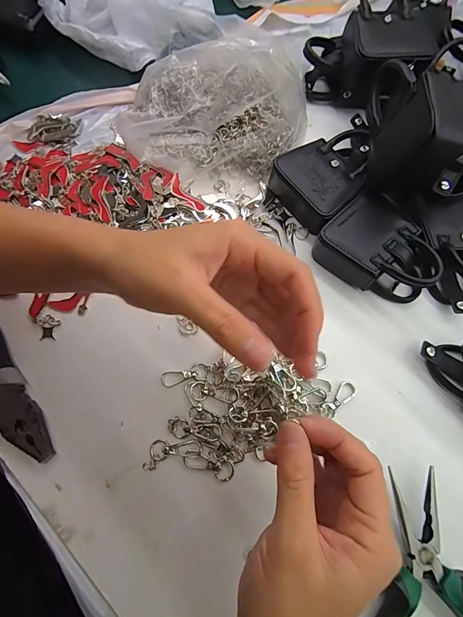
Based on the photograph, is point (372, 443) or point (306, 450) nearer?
point (306, 450)

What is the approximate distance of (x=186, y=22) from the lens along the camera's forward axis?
370 millimetres

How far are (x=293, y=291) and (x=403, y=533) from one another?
204 millimetres

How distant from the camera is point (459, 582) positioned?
230mm

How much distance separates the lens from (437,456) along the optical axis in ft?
0.889

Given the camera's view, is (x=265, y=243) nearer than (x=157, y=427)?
Yes

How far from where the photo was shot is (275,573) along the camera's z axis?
0.160 metres

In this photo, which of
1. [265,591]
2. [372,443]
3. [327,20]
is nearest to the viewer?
[265,591]

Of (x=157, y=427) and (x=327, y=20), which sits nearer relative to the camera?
(x=157, y=427)

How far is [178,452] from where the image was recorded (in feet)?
0.878

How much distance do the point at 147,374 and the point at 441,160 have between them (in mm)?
288

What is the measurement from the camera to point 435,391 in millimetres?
287

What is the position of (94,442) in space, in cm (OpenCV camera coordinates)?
(-10.9, 10.7, 27.1)

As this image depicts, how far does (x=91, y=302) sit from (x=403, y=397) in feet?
0.925

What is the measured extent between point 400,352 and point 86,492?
279 millimetres

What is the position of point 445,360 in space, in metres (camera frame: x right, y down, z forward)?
(0.180, 0.044, 0.286)

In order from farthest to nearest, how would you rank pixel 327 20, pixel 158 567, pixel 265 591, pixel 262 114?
pixel 327 20
pixel 262 114
pixel 158 567
pixel 265 591

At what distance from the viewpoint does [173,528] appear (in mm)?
256

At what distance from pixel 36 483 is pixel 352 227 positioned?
326mm

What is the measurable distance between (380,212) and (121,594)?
14.20 inches

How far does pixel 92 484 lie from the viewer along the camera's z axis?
259mm

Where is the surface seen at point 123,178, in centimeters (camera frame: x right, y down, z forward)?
(-10.7, -12.9, 33.8)

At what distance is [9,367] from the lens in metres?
0.272
